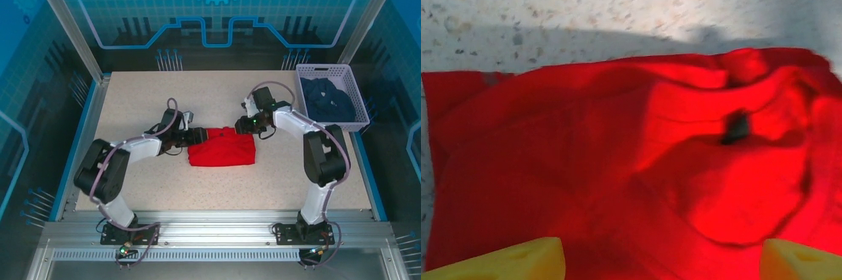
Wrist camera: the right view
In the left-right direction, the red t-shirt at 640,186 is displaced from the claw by 0.3 inches to the left.
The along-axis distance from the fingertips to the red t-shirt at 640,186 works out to 1.4 inches.
